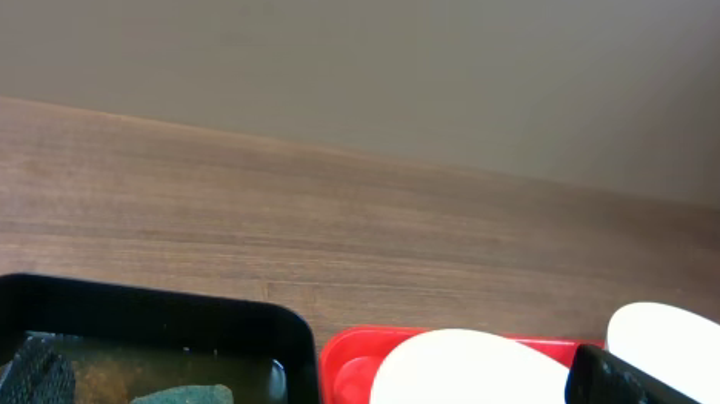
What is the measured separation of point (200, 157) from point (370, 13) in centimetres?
25.3

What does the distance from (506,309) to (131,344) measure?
307mm

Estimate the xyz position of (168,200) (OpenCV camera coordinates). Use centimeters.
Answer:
(-17.2, -0.1, 43.4)

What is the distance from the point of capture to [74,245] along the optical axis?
1.146 ft

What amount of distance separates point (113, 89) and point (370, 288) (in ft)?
1.216

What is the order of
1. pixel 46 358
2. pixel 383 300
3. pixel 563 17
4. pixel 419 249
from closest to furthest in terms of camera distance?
pixel 46 358, pixel 383 300, pixel 419 249, pixel 563 17

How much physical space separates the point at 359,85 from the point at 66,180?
13.68 inches

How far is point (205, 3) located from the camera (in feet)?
1.708

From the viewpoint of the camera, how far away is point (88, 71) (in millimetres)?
524

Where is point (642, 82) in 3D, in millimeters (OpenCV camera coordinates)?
(391, -167, 721)

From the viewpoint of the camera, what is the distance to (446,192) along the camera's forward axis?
62.8cm

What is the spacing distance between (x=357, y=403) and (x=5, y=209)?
298 mm

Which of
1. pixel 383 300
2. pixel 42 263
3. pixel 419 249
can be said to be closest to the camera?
pixel 42 263

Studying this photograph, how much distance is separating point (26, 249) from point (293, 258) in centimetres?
19.7

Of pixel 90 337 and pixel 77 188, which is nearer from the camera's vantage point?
pixel 90 337

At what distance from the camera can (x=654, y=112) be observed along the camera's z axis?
0.756m

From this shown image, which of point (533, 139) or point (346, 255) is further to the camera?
point (533, 139)

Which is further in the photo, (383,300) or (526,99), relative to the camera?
(526,99)

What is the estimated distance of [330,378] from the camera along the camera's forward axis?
311 mm

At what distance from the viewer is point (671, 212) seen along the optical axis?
80.6 cm

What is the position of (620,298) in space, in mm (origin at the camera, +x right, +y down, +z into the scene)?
(262, 98, 525)

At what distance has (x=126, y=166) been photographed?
46.1 centimetres

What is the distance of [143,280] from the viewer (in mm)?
341
